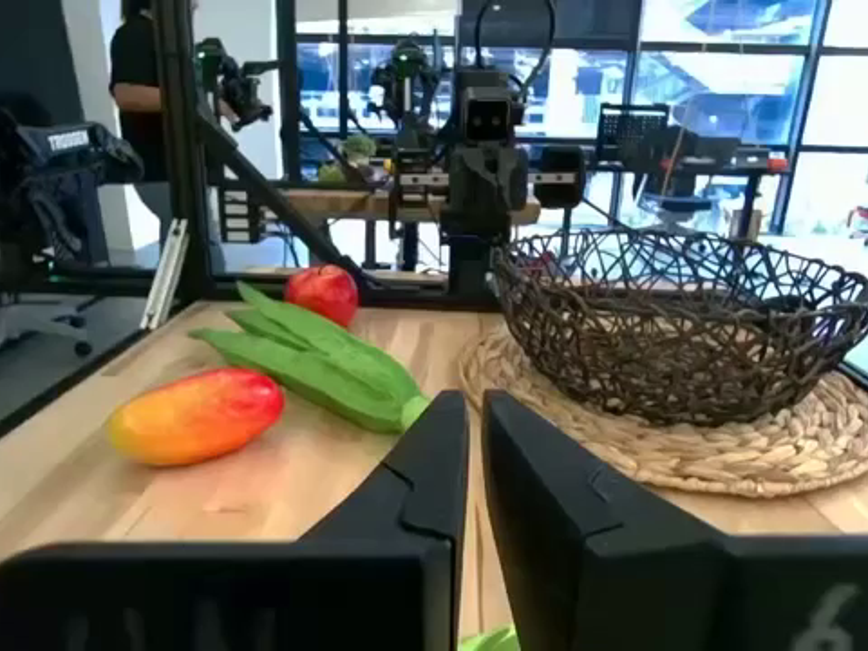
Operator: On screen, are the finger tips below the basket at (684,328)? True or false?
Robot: True
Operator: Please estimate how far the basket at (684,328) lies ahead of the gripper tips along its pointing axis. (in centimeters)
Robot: 28.9 cm
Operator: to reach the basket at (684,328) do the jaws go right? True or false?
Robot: True
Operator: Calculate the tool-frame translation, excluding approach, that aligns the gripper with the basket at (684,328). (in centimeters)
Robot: 16.1 cm to the right; 8.7 cm down
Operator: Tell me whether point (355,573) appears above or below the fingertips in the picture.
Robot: Below
